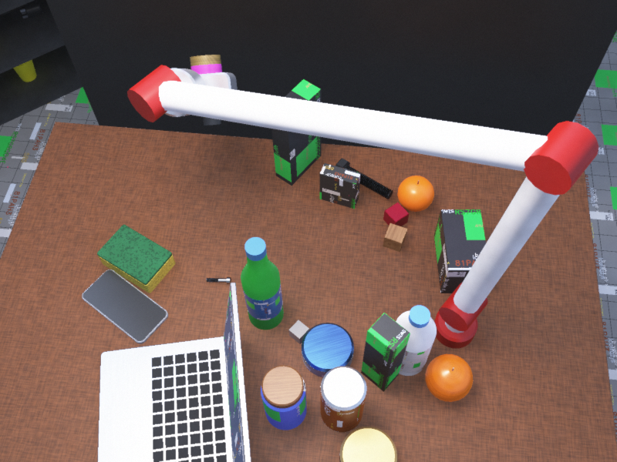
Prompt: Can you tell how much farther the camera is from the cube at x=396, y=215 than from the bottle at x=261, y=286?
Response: approx. 20.5 cm

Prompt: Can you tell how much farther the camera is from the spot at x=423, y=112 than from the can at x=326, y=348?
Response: approx. 39.1 cm

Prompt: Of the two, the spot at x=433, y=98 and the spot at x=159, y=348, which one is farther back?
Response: the spot at x=433, y=98

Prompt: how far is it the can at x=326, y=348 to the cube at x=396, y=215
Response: approx. 28.7 cm

